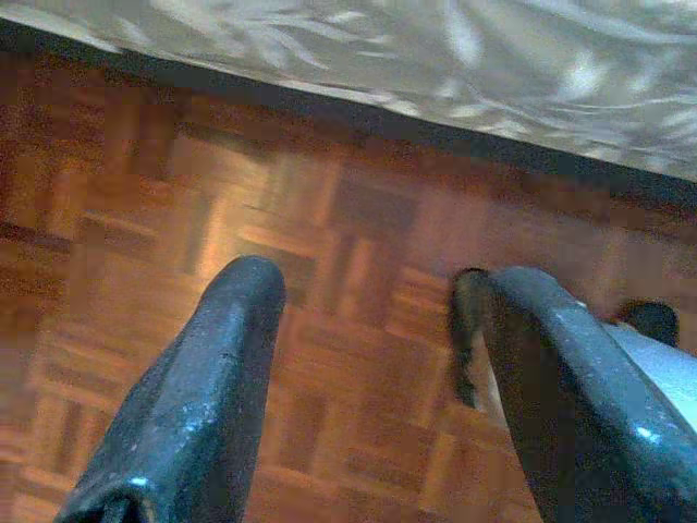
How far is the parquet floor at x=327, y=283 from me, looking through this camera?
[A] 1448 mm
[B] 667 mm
[B] 667 mm
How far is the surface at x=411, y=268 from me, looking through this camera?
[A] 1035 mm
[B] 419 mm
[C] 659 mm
[C] 659 mm
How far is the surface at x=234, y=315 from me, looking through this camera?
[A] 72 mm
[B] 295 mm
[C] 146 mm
[A] 72 mm
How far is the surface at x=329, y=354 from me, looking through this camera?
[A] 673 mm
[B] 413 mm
[A] 673 mm
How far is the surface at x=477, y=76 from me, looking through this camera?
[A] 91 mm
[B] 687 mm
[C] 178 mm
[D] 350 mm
[D] 350 mm
